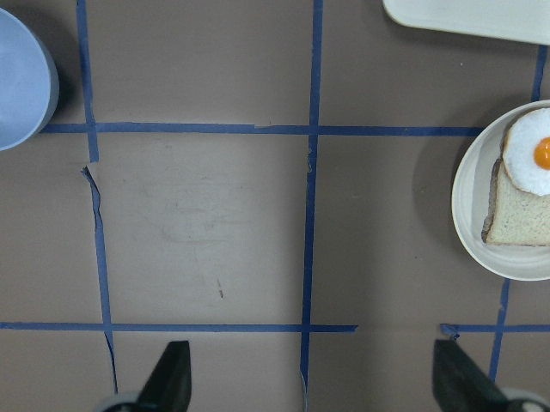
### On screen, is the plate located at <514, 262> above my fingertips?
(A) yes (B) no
(A) yes

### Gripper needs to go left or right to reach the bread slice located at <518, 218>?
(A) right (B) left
(A) right

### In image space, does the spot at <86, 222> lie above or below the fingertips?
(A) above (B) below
(A) above

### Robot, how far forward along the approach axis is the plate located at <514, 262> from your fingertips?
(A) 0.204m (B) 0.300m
(B) 0.300m

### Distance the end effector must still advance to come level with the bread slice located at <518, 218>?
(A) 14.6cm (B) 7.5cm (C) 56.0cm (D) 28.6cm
(D) 28.6cm

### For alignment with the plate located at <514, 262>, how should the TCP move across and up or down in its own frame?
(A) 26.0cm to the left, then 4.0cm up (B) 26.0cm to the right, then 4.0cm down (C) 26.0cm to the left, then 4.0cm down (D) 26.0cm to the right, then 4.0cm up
(B) 26.0cm to the right, then 4.0cm down

